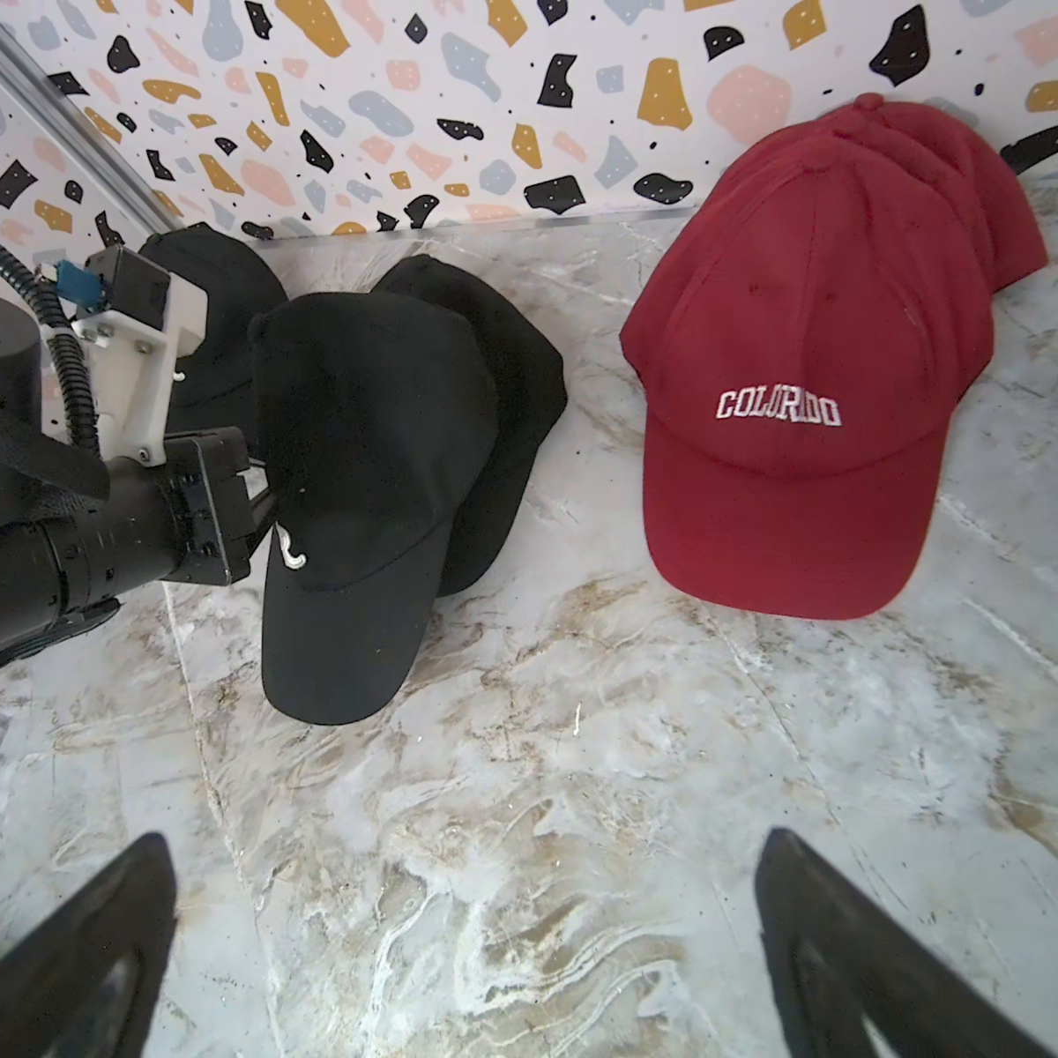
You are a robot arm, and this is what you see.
Q1. How big is the red cap at (x=806, y=336) along its longest side?
A1. That's around 0.312 metres.

